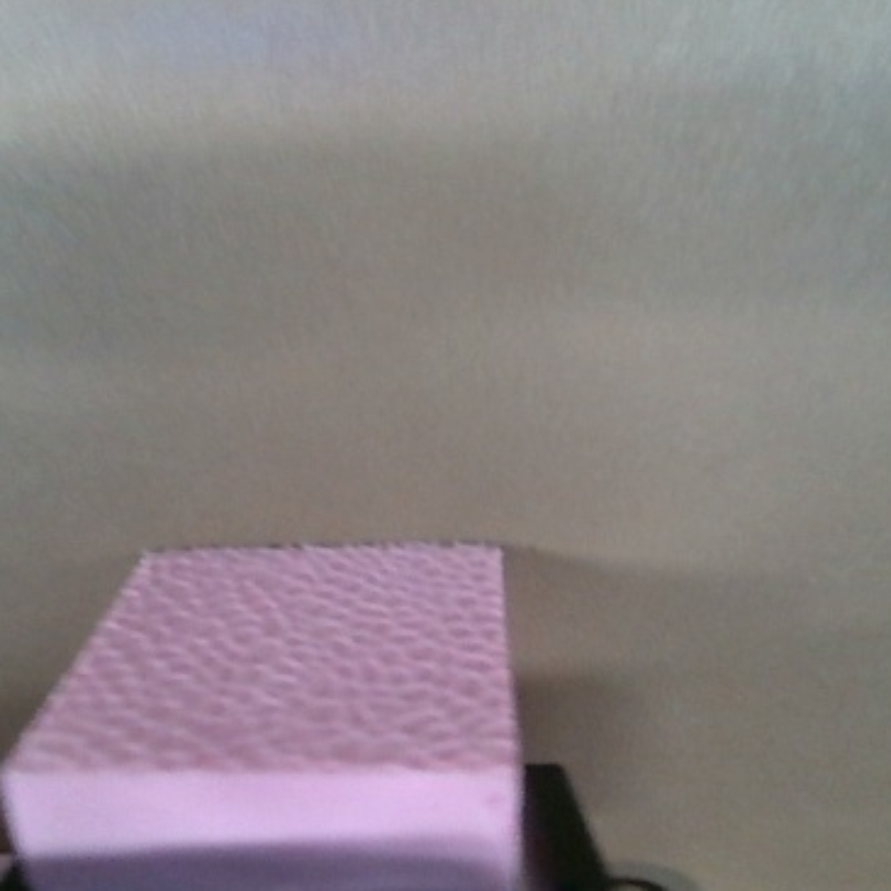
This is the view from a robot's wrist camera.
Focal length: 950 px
What translation of the gripper, in its own frame, lands the fingertips on the pink block @ (264,787)?
Options: 0.4 centimetres left, 2.8 centimetres up, 5.2 centimetres back | 0.4 centimetres left, 2.8 centimetres down, 5.2 centimetres back
0.4 centimetres left, 2.8 centimetres up, 5.2 centimetres back
